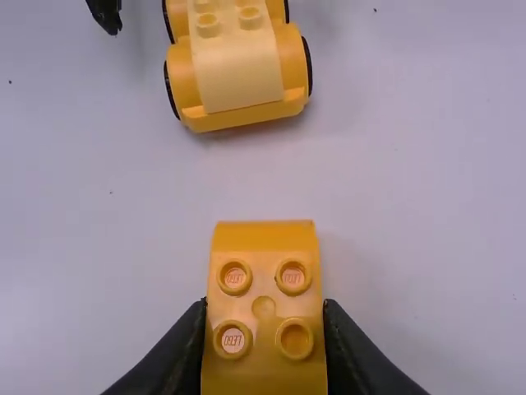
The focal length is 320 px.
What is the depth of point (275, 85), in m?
0.13
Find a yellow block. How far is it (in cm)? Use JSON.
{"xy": [264, 337], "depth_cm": 8.4}
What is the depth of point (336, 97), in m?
0.15
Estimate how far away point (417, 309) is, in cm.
10.8
